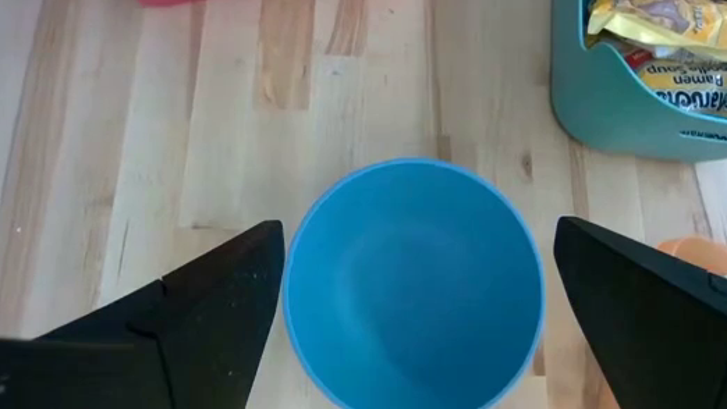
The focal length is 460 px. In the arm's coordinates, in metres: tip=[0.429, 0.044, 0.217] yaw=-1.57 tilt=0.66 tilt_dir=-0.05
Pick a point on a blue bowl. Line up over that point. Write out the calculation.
Blue bowl: pixel (415, 285)
Where the gripper would land: (388, 283)
Offset right in the image ≈ 0.019 m
Offset up in the image ≈ -0.001 m
Image right, in the arm's axes = (cos(yaw), sin(yaw)) = (cos(-1.57), sin(-1.57)) = (0.001, -1.000)
Image up, in the arm's axes = (-sin(yaw), cos(yaw)) = (1.000, 0.001)
Move = offset right · image right + offset up · image up = 0.019 · (0.001, -1.000) + (-0.001) · (1.000, 0.001) = (-0.001, -0.019) m
Goal = tip + move = (0.429, 0.044) + (-0.001, -0.019) = (0.428, 0.025) m
Distance to move = √((-0.001)² + (-0.019)²) = 0.019 m
Lined up already (within 0.02 m)? 0.019 < 0.02, so yes
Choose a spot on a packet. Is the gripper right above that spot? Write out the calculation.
Packet: pixel (655, 14)
Where the gripper would land: (388, 283)
Offset right in the image ≈ 0.180 m
Offset up in the image ≈ 0.179 m
Image right, in the arm's axes = (cos(yaw), sin(yaw)) = (cos(-1.57), sin(-1.57)) = (0.001, -1.000)
Image up, in the arm's axes = (-sin(yaw), cos(yaw)) = (1.000, 0.001)
Move = offset right · image right + offset up · image up = 0.180 · (0.001, -1.000) + 0.179 · (1.000, 0.001) = (0.179, -0.180) m
Goal = tip + move = (0.429, 0.044) + (0.179, -0.180) = (0.608, -0.136) m
Distance to move = √(0.179² + (-0.180)²) = 0.254 m
Lined up (within 0.02 m)? 0.254 ≥ 0.02, so no
